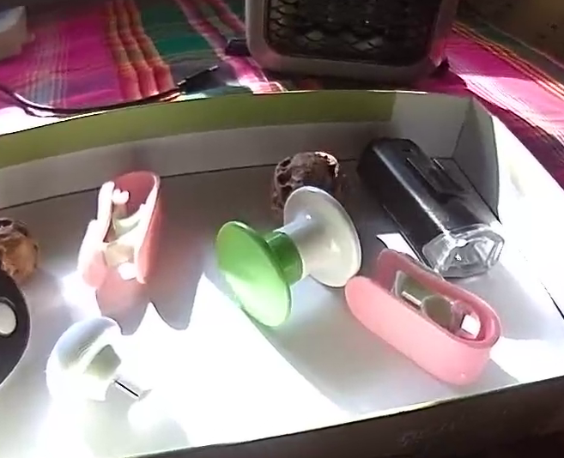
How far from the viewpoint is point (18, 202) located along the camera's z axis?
0.677 ft

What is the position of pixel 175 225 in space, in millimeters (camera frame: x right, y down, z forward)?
(-40, -3, 196)

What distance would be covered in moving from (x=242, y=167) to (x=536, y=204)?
4.65 inches

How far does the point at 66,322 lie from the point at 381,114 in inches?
5.81

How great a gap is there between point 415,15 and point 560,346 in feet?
0.652

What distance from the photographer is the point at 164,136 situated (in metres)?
0.207

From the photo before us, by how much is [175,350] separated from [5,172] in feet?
0.369

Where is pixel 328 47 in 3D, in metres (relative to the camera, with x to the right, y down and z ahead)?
(0.022, -0.104, 0.287)

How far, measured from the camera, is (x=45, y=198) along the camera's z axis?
20.9 centimetres

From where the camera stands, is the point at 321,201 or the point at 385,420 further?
the point at 321,201

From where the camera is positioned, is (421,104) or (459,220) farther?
(421,104)

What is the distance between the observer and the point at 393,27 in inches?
10.92

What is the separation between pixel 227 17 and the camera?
415mm

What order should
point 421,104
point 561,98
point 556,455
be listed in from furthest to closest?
point 561,98, point 421,104, point 556,455

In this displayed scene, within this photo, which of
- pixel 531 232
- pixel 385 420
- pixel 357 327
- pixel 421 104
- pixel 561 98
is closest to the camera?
pixel 385 420

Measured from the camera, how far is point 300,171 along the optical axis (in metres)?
0.178

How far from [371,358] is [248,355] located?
0.036 metres

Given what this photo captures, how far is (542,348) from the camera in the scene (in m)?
0.156

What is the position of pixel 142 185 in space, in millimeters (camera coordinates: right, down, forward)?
(-50, -17, 188)

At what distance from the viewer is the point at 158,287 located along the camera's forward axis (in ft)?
0.564

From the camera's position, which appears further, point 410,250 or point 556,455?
point 410,250

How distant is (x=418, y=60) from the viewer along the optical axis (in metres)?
0.287

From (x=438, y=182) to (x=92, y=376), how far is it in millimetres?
133
